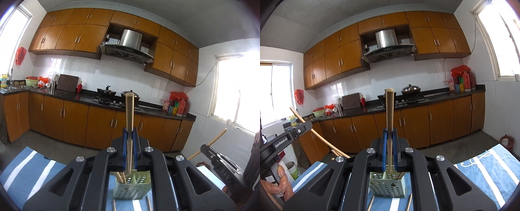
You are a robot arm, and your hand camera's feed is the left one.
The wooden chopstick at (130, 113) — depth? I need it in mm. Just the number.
98
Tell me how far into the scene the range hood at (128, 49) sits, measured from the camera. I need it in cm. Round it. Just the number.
136
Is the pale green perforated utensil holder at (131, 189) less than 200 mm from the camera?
no
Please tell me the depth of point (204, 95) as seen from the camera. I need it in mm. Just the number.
1574
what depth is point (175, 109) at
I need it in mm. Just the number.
1954
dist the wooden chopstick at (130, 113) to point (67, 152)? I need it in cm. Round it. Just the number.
155
